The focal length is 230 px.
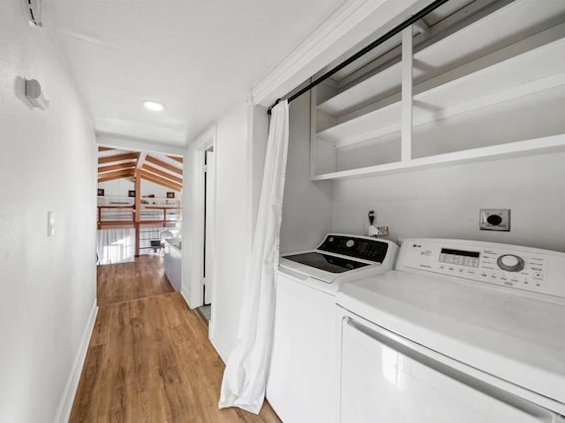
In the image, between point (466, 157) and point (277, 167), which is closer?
point (466, 157)

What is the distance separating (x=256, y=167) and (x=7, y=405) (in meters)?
1.43

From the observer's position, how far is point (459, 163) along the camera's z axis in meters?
1.16

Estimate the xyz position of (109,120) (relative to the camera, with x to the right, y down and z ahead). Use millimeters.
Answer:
(-1741, -921, 2264)

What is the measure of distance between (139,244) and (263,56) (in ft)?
24.6

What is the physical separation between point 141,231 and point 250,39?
842 cm

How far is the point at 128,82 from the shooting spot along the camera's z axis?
1.57 m

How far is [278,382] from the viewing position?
139 cm

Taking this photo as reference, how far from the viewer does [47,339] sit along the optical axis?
3.48 feet

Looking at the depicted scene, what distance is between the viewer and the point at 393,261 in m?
1.33

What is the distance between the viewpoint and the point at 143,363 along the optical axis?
1.86 metres

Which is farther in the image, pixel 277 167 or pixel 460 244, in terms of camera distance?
pixel 277 167

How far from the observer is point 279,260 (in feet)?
4.86

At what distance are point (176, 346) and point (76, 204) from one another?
150 cm

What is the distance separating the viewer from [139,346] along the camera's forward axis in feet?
6.83

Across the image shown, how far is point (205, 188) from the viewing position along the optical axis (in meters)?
2.97

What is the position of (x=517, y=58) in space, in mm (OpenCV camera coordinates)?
(885, -576, 867)

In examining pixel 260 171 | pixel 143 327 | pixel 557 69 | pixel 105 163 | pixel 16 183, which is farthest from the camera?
pixel 105 163

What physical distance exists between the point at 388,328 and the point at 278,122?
126cm

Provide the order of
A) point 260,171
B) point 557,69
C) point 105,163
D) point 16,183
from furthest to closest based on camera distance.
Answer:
point 105,163 → point 260,171 → point 557,69 → point 16,183

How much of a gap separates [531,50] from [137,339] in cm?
323

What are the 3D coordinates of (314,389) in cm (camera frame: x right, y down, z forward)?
(16, 89, 113)
